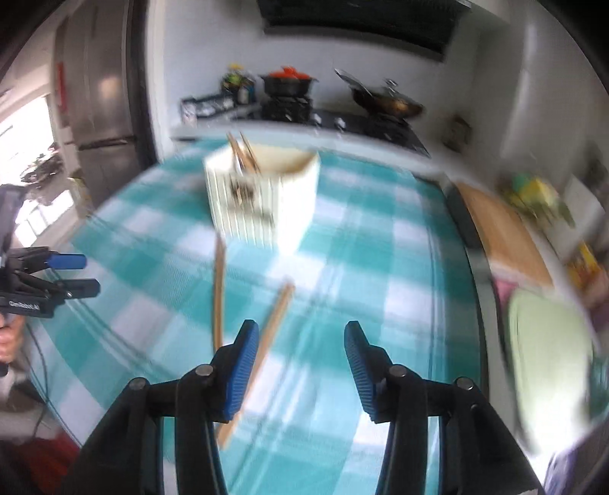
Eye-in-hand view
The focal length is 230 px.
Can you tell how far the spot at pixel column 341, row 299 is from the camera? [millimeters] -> Its depth is about 321 mm.
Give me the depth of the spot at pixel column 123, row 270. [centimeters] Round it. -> About 32 cm from the camera.
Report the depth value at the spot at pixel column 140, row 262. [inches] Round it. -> That's 13 in.
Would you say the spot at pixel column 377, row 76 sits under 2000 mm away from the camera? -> Yep.
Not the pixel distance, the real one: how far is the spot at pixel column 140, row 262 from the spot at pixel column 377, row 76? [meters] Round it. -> Looks like 1.25 m.
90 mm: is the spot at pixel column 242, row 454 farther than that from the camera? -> Yep.
